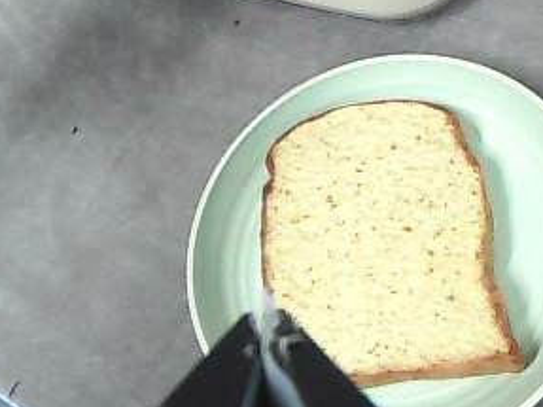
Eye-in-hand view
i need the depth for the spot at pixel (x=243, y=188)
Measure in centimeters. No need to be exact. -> 45 centimeters.
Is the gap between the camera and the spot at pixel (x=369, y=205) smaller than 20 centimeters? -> No.
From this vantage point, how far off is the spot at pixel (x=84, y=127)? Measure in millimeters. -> 535 millimeters.
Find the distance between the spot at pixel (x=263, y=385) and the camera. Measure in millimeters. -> 114 millimeters.
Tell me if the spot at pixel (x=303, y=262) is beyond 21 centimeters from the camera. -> Yes.
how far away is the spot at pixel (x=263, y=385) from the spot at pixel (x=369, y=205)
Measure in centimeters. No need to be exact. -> 31 centimeters.
